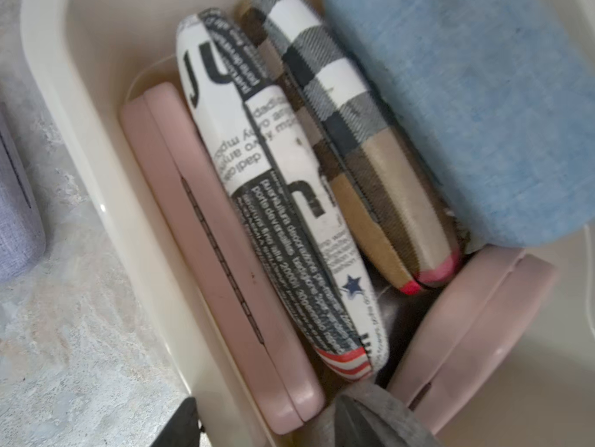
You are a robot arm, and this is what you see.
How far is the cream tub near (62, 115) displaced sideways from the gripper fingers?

Left by 74 mm.

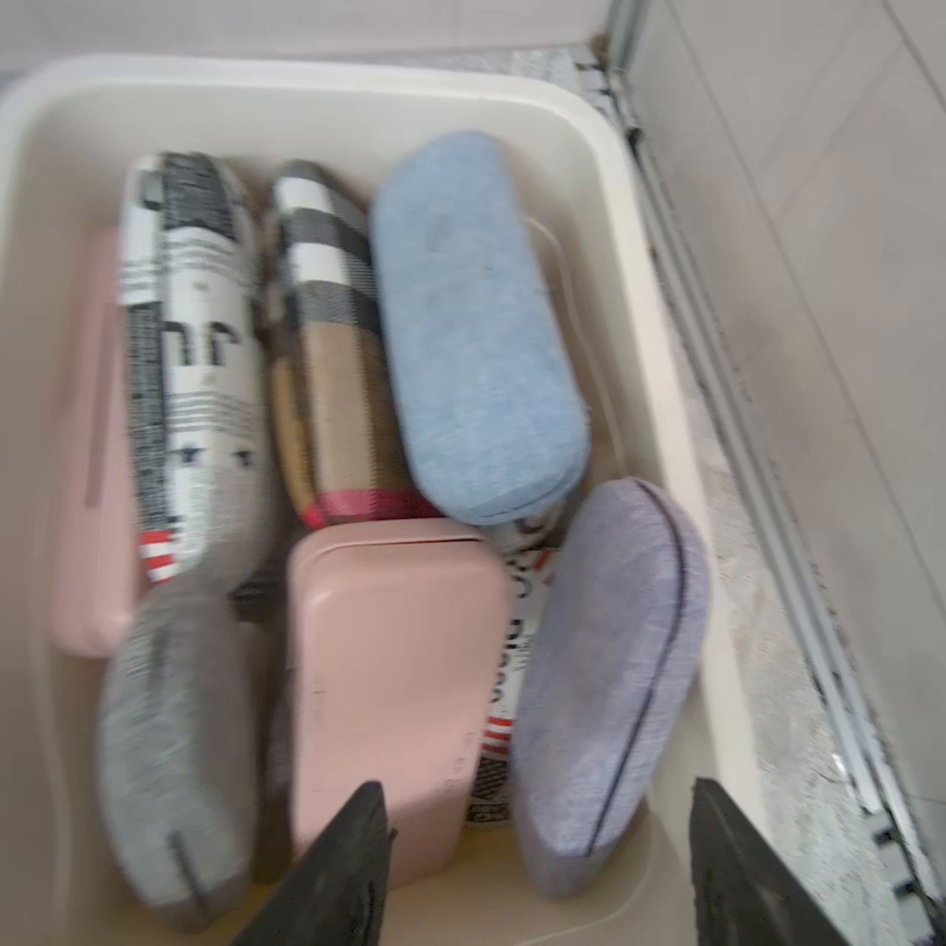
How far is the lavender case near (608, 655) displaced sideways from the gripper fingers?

Right by 22 mm.

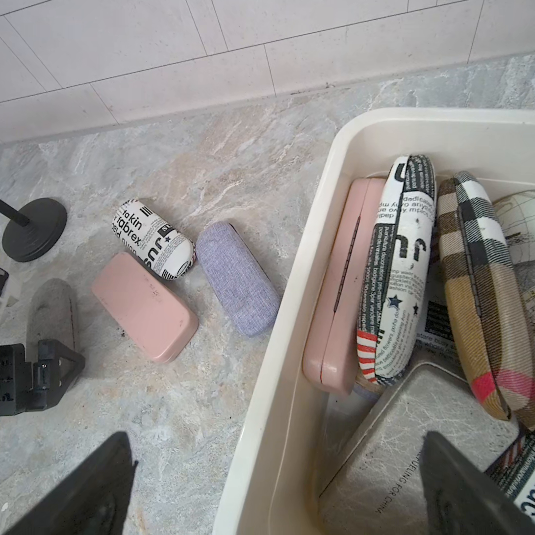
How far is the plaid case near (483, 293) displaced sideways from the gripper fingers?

Right by 123 mm.

